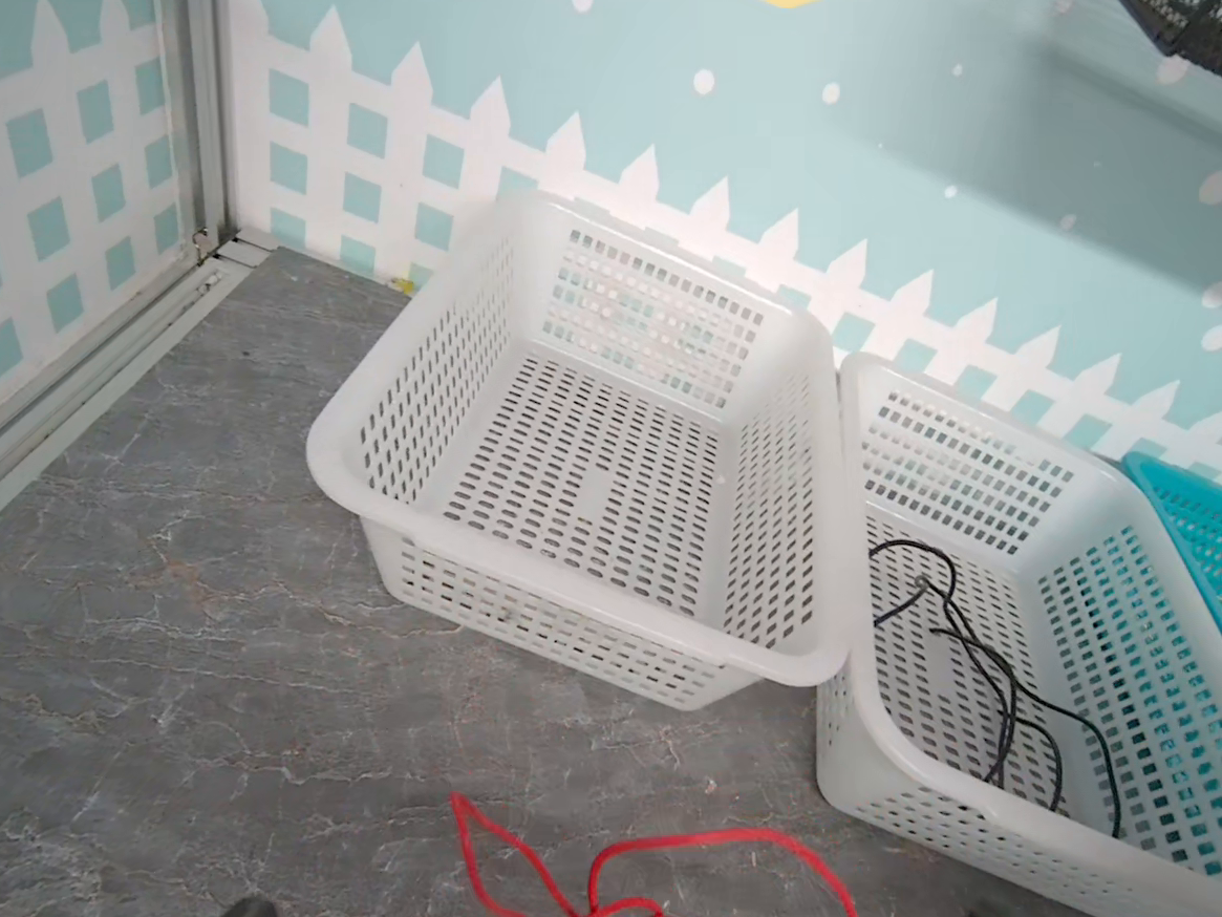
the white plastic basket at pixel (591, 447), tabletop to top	108 mm
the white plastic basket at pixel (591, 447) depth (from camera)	520 mm
